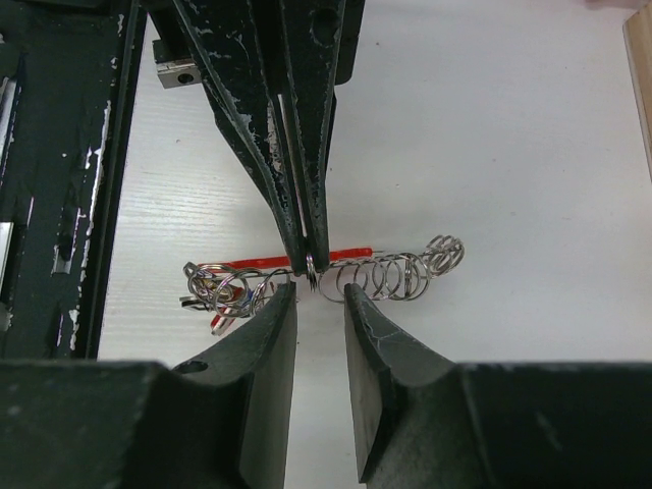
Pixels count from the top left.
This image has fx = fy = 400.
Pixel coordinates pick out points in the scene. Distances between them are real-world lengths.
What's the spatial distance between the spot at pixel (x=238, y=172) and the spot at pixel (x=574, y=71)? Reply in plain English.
I get 28.6 centimetres.
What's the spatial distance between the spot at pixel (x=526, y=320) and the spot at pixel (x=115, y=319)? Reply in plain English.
I get 27.7 centimetres.
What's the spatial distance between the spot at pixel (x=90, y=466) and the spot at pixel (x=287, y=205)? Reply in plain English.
I get 10.3 centimetres.
